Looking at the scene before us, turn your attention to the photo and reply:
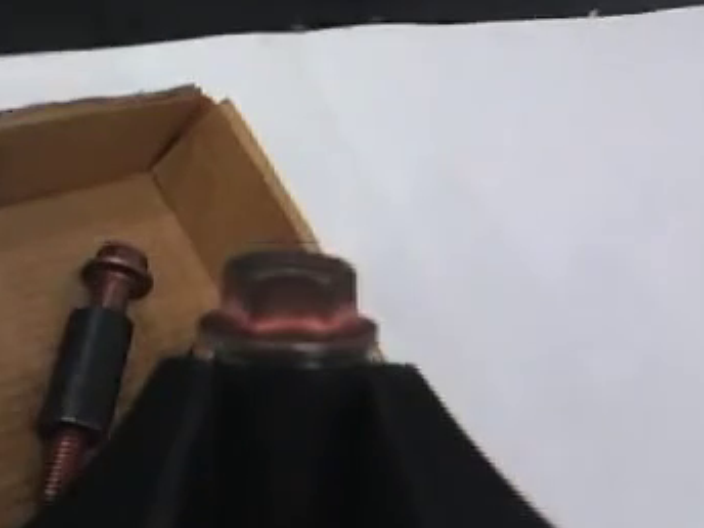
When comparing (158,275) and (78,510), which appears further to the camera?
(158,275)

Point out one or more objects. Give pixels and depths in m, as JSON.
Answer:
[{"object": "sleeved bolt", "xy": [289, 308], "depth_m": 0.108}]

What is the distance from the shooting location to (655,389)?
41.4 centimetres

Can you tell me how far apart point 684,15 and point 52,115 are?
457 mm

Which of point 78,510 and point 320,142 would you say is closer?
point 78,510

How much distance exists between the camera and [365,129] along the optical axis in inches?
15.47

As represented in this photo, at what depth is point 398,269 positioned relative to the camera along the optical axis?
36.5cm

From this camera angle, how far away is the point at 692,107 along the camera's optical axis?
55.4 cm

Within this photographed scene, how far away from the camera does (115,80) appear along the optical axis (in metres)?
0.331

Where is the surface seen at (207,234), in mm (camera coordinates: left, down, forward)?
(44, -9, 306)

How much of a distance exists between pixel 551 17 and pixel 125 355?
1.094 feet

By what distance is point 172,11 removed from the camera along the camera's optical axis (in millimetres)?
365

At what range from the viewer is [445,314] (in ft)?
1.207

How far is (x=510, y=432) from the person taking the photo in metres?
0.357

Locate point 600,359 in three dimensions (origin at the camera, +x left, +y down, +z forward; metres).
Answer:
(-0.095, 0.036, 0.405)

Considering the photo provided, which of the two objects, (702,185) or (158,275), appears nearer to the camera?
(158,275)

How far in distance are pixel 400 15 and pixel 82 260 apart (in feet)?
0.708

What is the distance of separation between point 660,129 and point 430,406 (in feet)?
1.473
